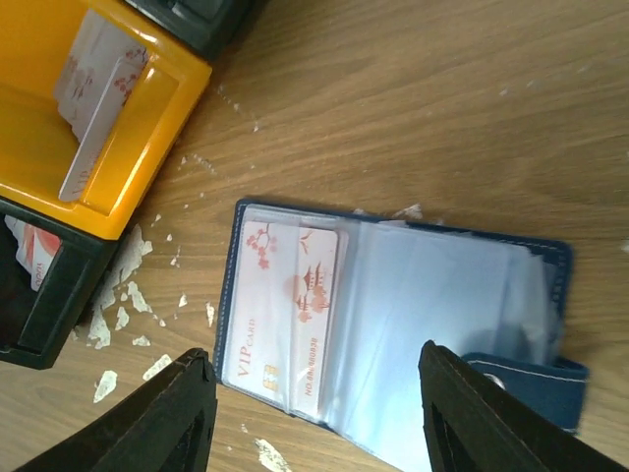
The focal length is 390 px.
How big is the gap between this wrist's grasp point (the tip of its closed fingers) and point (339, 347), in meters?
0.078

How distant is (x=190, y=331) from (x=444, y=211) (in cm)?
16.6

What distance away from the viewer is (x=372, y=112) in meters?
0.179

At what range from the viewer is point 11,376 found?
1.172 feet

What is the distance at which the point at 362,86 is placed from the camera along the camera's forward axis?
7.17 inches

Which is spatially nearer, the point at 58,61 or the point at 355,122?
the point at 355,122

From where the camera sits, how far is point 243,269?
0.656 ft

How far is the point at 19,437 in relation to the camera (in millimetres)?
344

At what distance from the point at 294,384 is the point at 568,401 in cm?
11.1

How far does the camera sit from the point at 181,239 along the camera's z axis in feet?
0.797

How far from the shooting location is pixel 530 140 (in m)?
0.145

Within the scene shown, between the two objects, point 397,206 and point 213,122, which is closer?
point 397,206

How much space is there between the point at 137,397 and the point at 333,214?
13.0 centimetres

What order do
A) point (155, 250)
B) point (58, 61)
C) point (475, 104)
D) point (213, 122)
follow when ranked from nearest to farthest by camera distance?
point (475, 104)
point (213, 122)
point (155, 250)
point (58, 61)

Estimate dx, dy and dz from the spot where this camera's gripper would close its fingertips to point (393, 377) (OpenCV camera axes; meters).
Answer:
(0.031, 0.024, 0.062)

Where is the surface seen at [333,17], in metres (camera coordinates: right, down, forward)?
(0.009, -0.110, 0.191)

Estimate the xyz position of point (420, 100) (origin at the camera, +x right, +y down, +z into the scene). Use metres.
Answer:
(0.046, -0.060, 0.167)

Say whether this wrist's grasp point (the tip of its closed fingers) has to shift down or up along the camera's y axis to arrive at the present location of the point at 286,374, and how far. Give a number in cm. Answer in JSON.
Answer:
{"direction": "down", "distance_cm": 3.3}

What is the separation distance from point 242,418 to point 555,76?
0.218m

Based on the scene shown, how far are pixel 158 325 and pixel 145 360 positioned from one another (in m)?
0.028

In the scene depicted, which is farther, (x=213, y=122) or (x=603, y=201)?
(x=213, y=122)

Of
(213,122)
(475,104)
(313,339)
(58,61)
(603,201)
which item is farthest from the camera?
(58,61)

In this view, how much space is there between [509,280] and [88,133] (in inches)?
8.32

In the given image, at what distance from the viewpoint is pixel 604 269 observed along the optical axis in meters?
0.132

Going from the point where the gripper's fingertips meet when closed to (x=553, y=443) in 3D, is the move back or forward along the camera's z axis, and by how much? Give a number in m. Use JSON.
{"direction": "back", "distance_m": 0.042}

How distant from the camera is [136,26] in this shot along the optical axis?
0.602 ft

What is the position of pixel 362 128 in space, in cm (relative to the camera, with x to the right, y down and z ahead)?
(2.2, -5.1, 18.1)
